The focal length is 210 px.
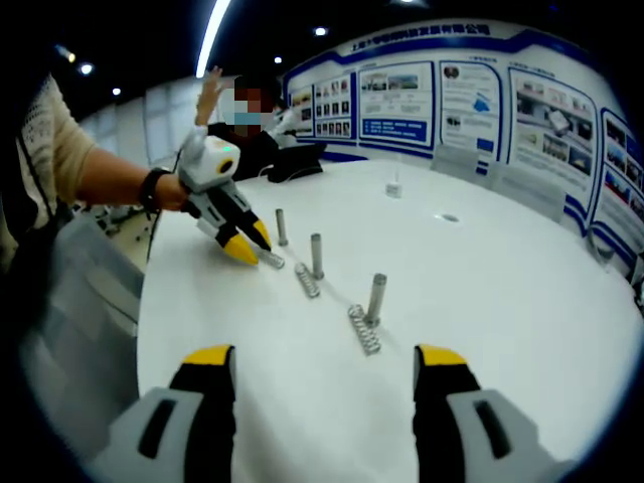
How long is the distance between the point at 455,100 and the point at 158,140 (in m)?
4.597

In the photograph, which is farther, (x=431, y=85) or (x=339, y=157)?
(x=339, y=157)

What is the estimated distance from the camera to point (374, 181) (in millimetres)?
672

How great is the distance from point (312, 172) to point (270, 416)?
0.781 meters

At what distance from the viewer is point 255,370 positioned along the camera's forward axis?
5.97 inches

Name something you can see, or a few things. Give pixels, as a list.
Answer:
- person [253, 112]

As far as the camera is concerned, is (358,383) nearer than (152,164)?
Yes

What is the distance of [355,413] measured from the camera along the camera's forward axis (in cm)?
12.1

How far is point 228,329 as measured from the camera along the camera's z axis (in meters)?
0.188

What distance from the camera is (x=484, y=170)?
146.2 cm

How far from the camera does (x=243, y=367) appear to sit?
0.503ft

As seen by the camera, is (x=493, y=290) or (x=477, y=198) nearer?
(x=493, y=290)

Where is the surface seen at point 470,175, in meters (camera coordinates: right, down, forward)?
(1.260, -0.636, 1.448)

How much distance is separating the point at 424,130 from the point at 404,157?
0.441 meters

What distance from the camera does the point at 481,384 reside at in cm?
11.9

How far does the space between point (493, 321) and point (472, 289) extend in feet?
0.190

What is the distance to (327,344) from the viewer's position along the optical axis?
17.8 centimetres

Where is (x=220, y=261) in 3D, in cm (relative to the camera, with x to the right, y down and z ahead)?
(-15.8, 1.9, 29.2)
